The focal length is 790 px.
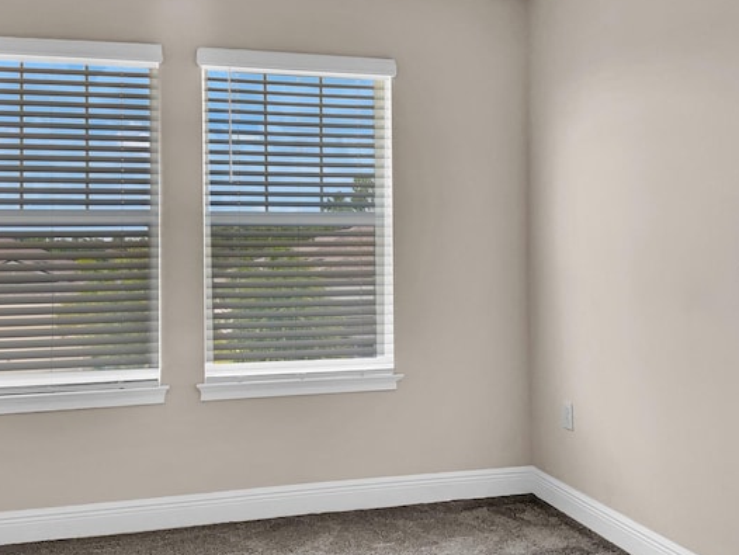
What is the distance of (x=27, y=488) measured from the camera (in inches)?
129

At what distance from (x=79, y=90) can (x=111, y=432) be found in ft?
4.85

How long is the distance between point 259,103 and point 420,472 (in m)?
1.91

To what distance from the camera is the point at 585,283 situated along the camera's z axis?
11.5ft

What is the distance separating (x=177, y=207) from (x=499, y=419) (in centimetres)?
187

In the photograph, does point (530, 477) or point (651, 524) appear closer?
point (651, 524)

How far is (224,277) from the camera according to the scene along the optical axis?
3536 mm

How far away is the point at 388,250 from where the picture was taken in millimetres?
3776

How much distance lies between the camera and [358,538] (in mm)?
3342

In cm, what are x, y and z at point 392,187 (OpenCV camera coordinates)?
(11, -43, 376)

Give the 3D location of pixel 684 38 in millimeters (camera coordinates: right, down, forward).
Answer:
(1121, -850, 2842)

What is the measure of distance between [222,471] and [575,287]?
5.86 ft

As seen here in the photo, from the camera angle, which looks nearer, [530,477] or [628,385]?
[628,385]

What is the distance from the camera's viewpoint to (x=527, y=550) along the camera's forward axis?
323 centimetres

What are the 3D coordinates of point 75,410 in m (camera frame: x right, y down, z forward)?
(-1.26, 0.57, 3.33)

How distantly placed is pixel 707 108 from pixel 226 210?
1986mm

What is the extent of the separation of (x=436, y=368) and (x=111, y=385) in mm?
1512

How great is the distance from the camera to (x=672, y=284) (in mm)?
2931

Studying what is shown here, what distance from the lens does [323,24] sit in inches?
143

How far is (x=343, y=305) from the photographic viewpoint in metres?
3.73

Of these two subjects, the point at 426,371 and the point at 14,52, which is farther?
the point at 426,371
